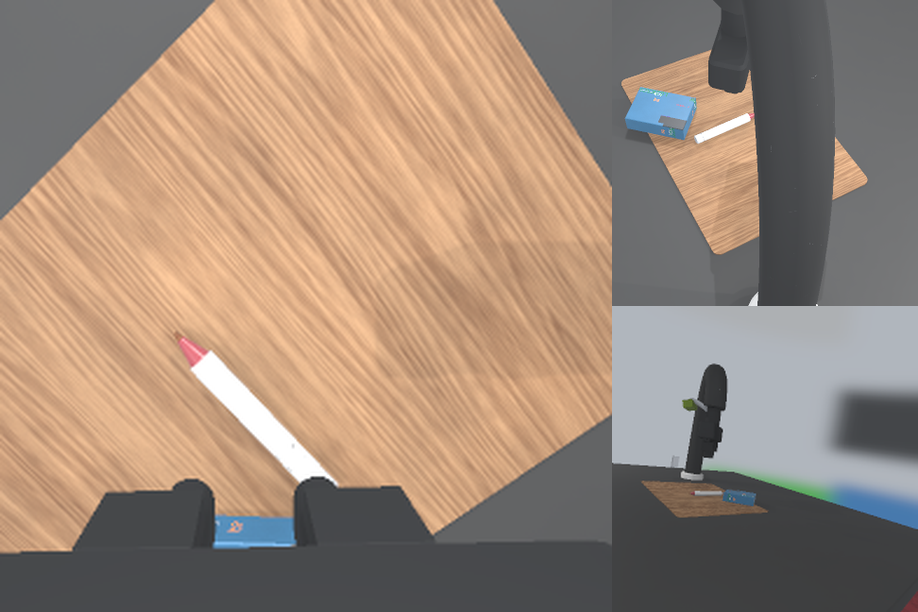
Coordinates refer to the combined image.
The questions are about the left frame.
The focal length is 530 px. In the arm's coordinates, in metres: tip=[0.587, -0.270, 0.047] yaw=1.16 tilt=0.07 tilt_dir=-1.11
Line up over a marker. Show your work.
Marker: at (251, 412)
Spot straight below the gripper: (261, 391)
Offset right in the picture ≈ -0.005 m
Offset up in the picture ≈ -0.006 m
Picture right, in the arm's axes = (cos(yaw), sin(yaw)) = (cos(1.16), sin(1.16)) = (0.399, 0.917)
Picture up, in the arm's axes = (-sin(yaw), cos(yaw)) = (-0.917, 0.399)
Move = offset right × picture right + offset up × picture up = -0.005 × (0.399, 0.917) + (-0.006) × (-0.917, 0.399) = (0.004, -0.007) m
New position = tip + move = (0.587, -0.270) + (0.004, -0.007) = (0.591, -0.277) m
Length of the move = √(0.004² + (-0.007)²) = 0.008 m
Lined up already (within 0.02 m)? 0.008 < 0.02, so yes
